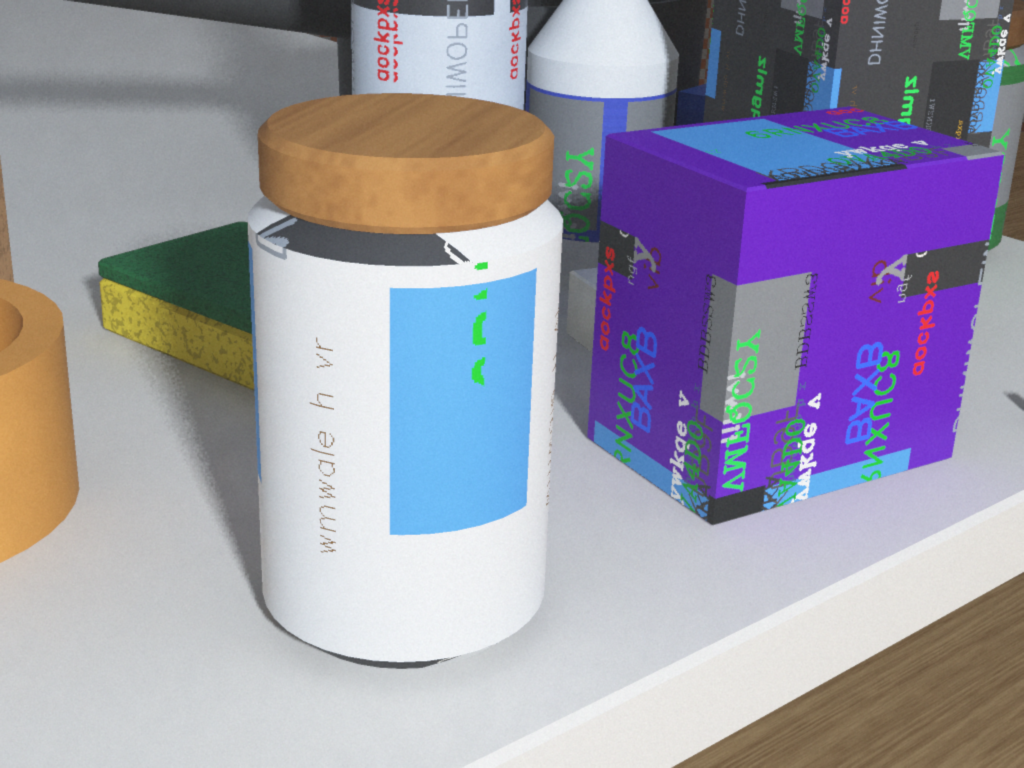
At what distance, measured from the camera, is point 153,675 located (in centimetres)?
31.5

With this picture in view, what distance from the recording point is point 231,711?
0.304 meters

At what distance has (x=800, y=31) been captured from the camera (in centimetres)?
44.9

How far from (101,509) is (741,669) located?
0.172m

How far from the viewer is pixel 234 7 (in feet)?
1.887

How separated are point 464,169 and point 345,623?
10.3 cm

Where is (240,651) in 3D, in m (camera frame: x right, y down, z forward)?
(-0.061, 0.060, 0.324)

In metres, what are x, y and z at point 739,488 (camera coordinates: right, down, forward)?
(0.061, 0.028, 0.384)

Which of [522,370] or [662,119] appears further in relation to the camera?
[662,119]

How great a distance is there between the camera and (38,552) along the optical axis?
0.361 metres

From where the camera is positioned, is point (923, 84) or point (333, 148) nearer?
point (333, 148)

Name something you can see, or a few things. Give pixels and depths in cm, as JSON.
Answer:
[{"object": "box", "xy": [785, 303], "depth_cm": 36.8}]

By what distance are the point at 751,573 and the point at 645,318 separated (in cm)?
7.6

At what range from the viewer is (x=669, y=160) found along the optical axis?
372mm

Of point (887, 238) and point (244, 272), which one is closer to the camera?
point (887, 238)

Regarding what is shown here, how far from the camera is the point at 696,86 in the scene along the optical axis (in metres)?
0.638

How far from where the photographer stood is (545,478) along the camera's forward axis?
321 millimetres

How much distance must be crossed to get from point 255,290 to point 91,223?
338mm
